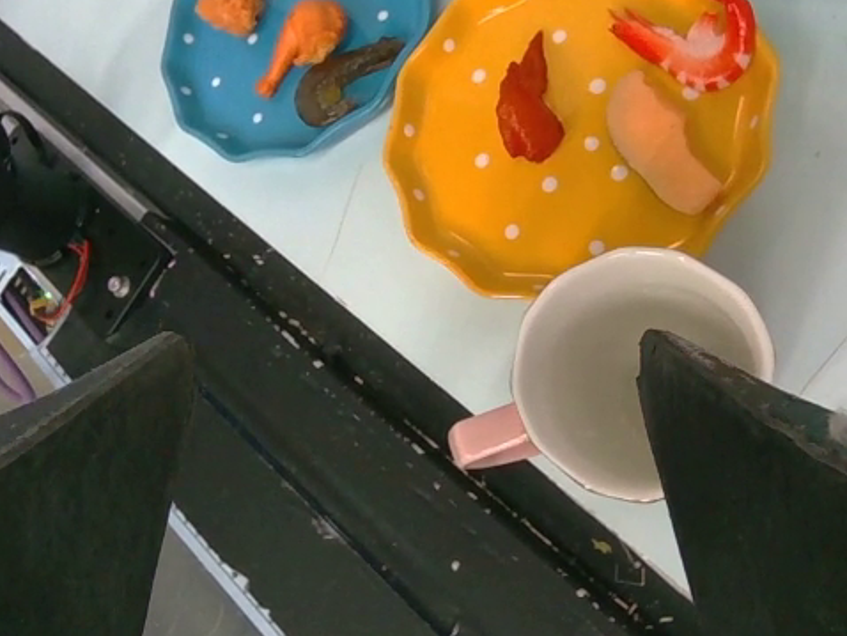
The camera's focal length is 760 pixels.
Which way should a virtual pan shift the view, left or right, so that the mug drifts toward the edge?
left

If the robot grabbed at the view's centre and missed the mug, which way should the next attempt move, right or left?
right

